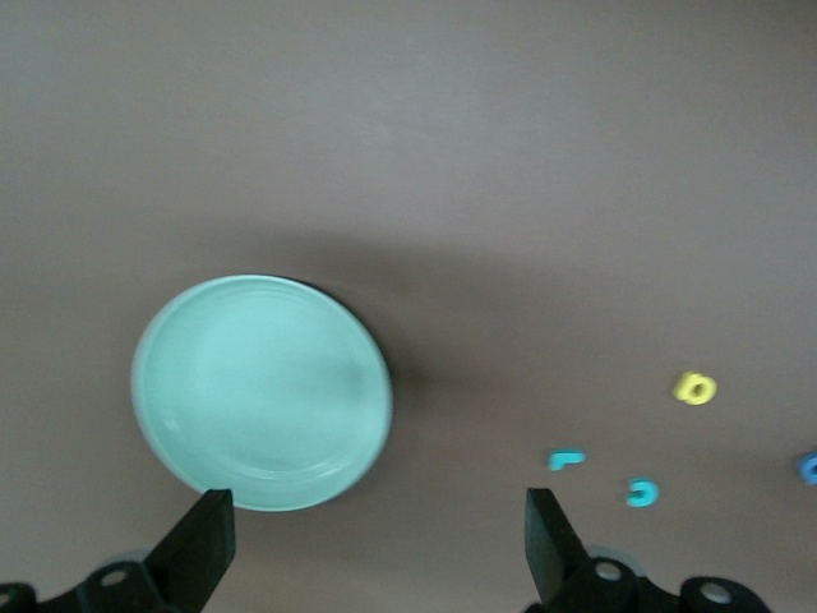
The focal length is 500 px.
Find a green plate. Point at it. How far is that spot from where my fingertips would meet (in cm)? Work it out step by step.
Where the fingertips would meet: pixel (381, 499), depth ≈ 16.4 cm
Green plate: pixel (262, 388), depth ≈ 40.5 cm
Ahead = object depth − fingertip depth = 40.5 − 16.4 = 24.1 cm
Right of the fingertips ≈ -11.3 cm
Down from the fingertips ≈ 0.1 cm
Distance = √(ahead² + right² + down²) = √(24.1² + (-11.3)² + 0.1²) = 26.6 cm
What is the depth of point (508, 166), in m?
0.363
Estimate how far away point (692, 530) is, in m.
0.439
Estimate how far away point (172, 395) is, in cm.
40.0
